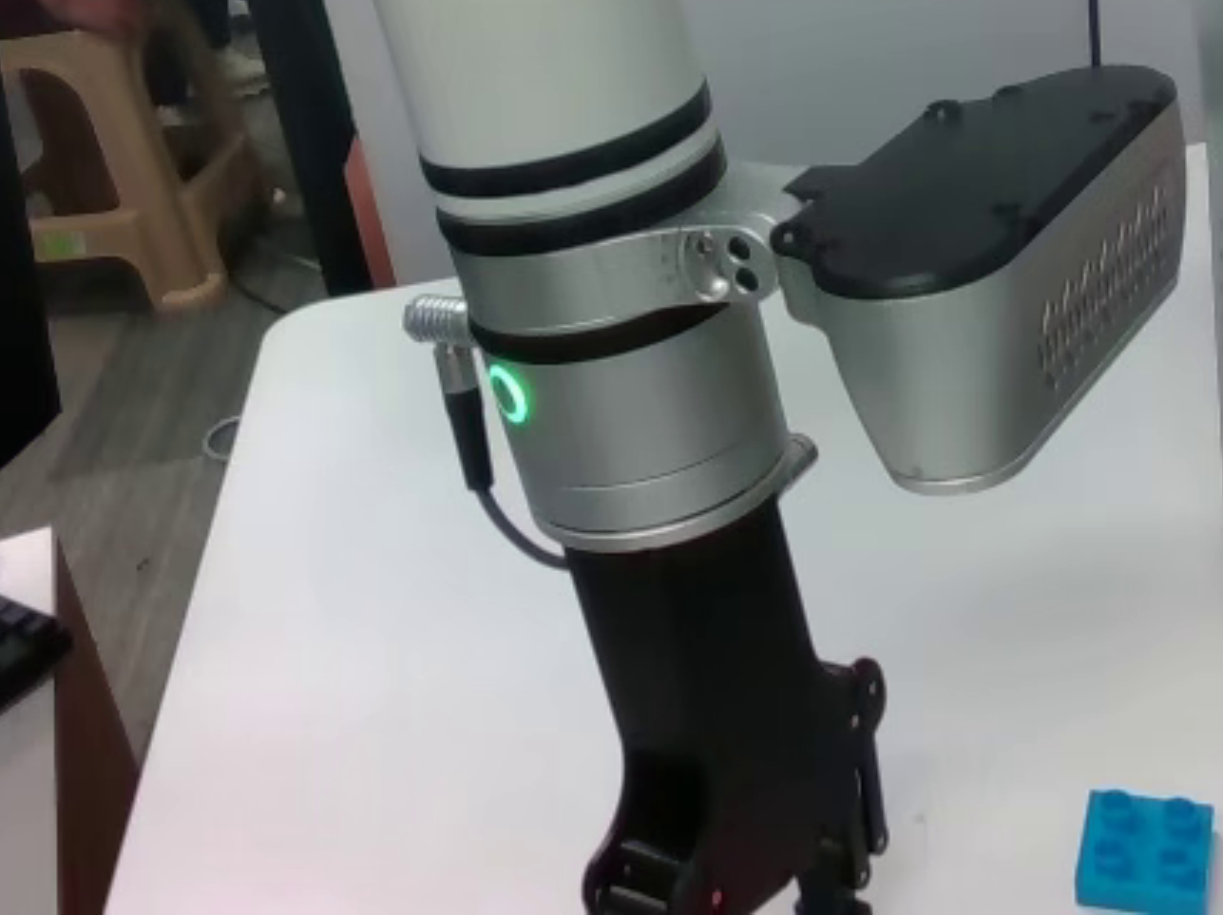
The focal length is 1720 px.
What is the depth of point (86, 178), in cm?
278.2
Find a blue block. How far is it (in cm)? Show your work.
Pixel: (1150, 845)
Opposite edges: (1077, 845), (1213, 862)
Apparent size = √((1213 - 1077)² + (862 - 845)²) = 137 px
Physical size ≈ 3.3 cm
Depth = focal length · physical size / apparent size = 1720 · 3.3 / 137 = 41.4 cm
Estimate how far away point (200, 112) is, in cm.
289.2
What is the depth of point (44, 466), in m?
2.318
